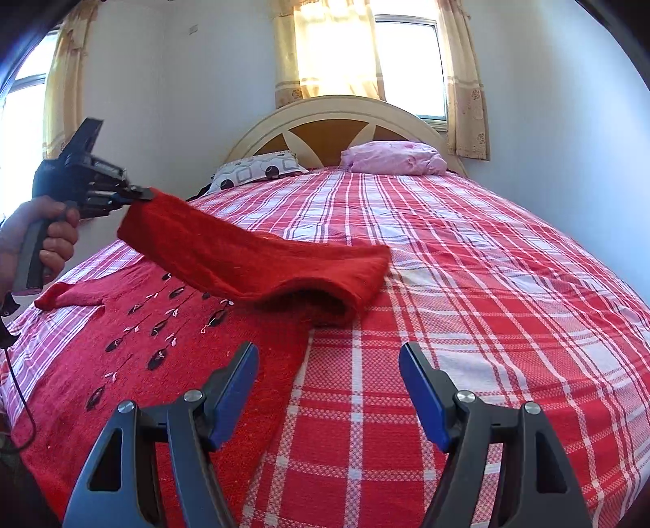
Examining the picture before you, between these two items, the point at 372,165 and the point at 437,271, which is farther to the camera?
the point at 372,165

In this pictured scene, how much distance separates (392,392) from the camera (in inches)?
6.04

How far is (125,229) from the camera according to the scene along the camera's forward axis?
0.786 ft

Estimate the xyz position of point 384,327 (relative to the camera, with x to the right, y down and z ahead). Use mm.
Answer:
(51, 43, 216)

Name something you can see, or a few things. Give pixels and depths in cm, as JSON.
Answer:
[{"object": "red-and-white plaid bed", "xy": [467, 284], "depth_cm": 27.3}, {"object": "patterned white pillow", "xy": [260, 171], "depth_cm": 131.0}, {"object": "pink pillow", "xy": [394, 159], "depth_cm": 116.5}, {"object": "cream arched headboard", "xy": [333, 118], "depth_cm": 146.8}, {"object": "small red knitted sweater", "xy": [134, 366], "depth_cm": 18.3}]

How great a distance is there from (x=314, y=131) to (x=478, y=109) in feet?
3.959

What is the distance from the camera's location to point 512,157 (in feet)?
4.382

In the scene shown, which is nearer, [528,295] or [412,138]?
[528,295]

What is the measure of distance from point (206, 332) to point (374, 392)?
0.555 feet

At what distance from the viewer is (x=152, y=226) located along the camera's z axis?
0.808ft

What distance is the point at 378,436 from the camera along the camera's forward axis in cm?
12.5

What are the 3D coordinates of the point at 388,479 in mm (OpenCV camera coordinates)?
(33, 109, 100)

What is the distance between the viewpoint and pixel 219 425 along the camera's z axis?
0.213ft

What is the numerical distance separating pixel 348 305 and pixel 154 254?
235 mm

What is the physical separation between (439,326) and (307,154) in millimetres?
1728

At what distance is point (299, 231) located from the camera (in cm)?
48.2

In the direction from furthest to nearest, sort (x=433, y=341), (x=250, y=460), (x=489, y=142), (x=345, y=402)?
(x=489, y=142) → (x=433, y=341) → (x=345, y=402) → (x=250, y=460)

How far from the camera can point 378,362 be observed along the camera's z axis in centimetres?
18.0
